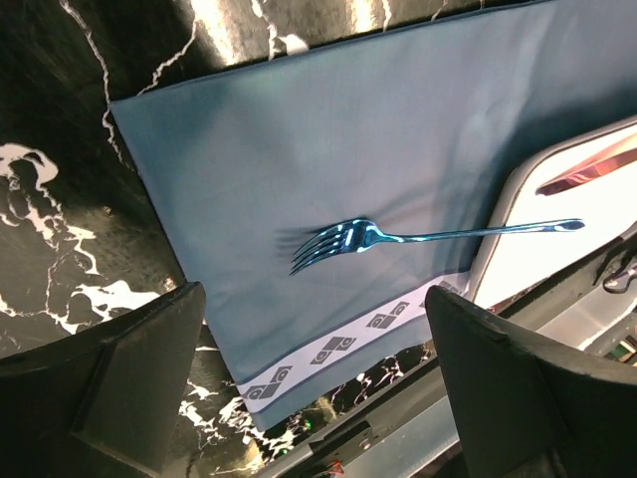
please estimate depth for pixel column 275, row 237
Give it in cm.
19.7 cm

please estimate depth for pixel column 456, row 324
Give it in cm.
11.8 cm

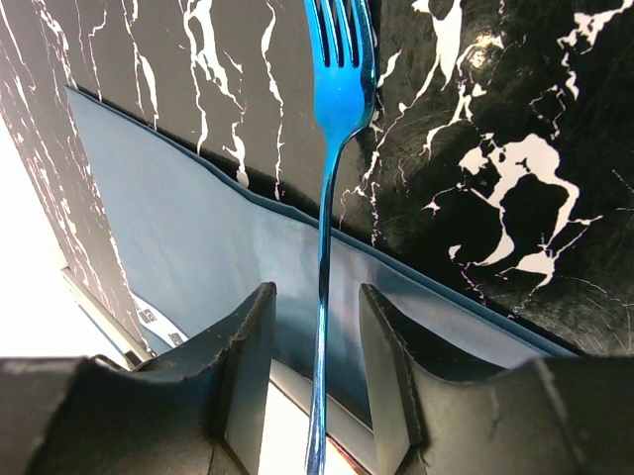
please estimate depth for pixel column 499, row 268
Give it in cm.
11.7 cm

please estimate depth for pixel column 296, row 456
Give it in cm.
24.4 cm

